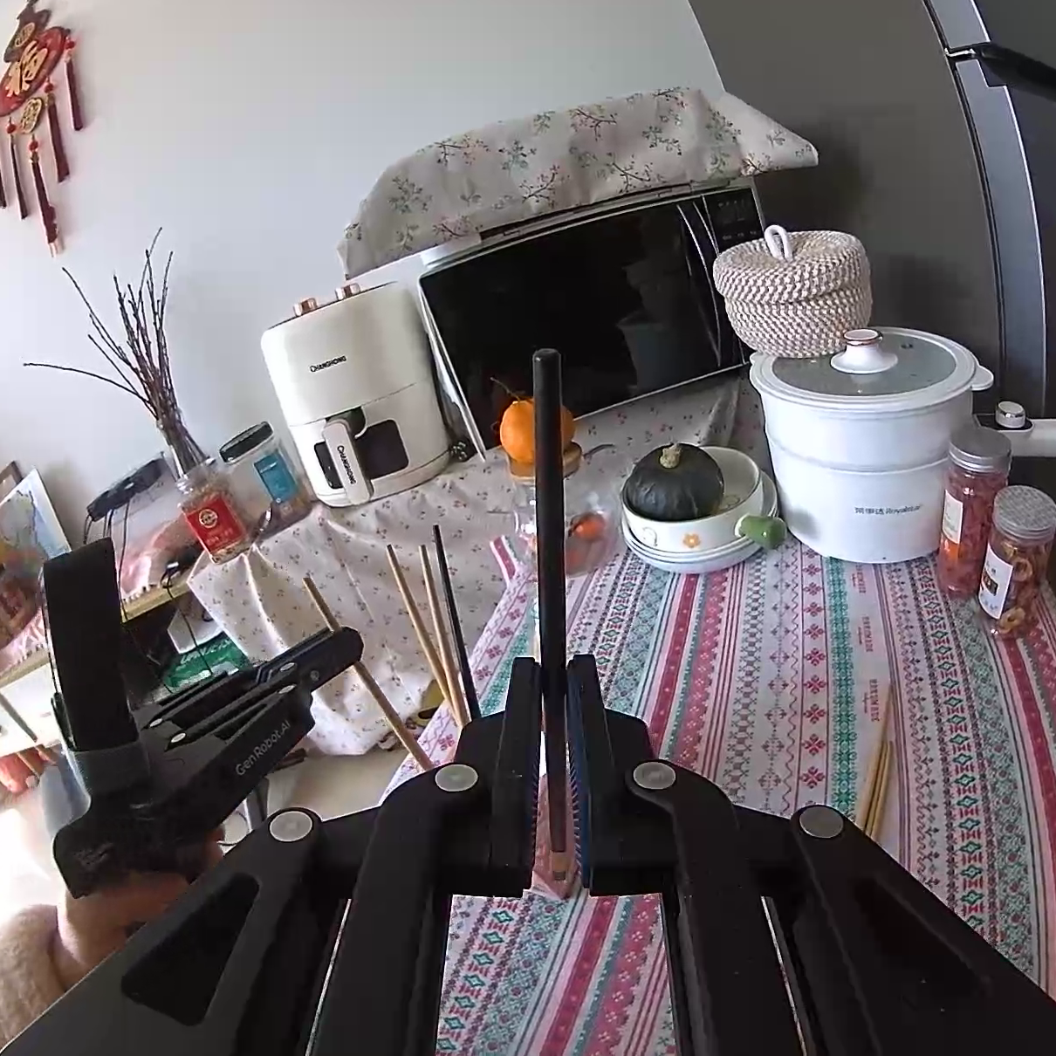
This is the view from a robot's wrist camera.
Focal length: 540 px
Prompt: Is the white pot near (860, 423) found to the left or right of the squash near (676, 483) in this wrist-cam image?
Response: right

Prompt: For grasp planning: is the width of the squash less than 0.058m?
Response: no

